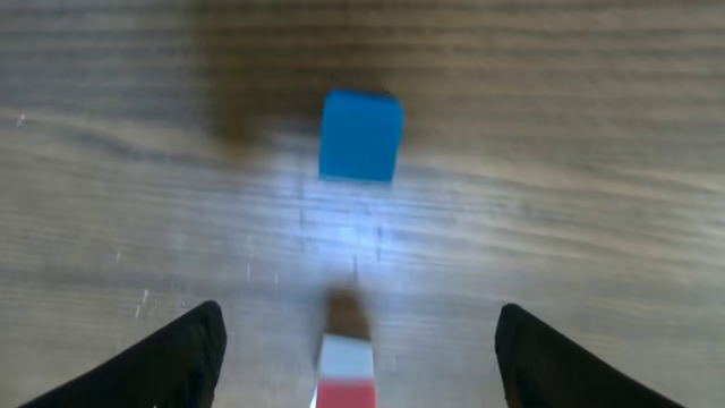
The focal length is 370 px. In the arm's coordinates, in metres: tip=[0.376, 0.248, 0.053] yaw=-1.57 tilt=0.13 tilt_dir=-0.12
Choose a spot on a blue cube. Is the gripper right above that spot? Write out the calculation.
Blue cube: at (360, 135)
Where the gripper would land: (361, 218)
Error right in the picture ≈ -0.001 m
Error up in the picture ≈ 0.042 m
Picture right, in the arm's axes = (cos(yaw), sin(yaw)) = (cos(-1.57), sin(-1.57)) = (0.001, -1.000)
Picture up, in the arm's axes = (-sin(yaw), cos(yaw)) = (1.000, 0.001)
Move = error right × picture right + error up × picture up = -0.001 × (0.001, -1.000) + 0.042 × (1.000, 0.001) = (0.042, 0.001) m
New position = tip + move = (0.376, 0.248) + (0.042, 0.001) = (0.418, 0.249) m
Distance to move = √(0.042² + 0.001²) = 0.042 m
Lined up (within 0.02 m)? 0.042 ≥ 0.02, so no
